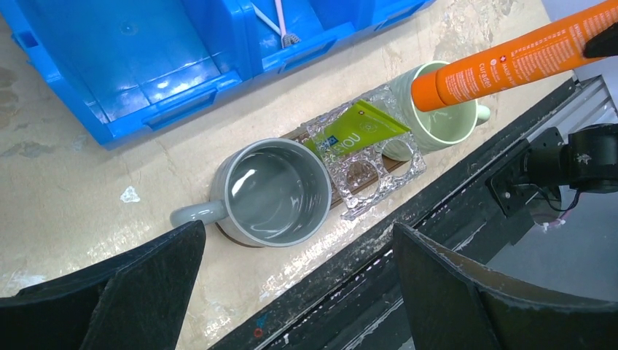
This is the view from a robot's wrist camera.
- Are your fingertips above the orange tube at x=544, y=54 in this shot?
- no
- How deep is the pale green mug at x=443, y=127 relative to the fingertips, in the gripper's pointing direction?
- 22.0 cm
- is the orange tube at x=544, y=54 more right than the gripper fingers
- yes
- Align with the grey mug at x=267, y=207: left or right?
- left
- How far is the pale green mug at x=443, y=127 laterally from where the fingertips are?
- 16.7 cm right
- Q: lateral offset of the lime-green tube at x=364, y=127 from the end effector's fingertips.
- 4.7 cm right
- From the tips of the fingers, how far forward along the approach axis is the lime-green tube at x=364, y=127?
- 11.0 cm
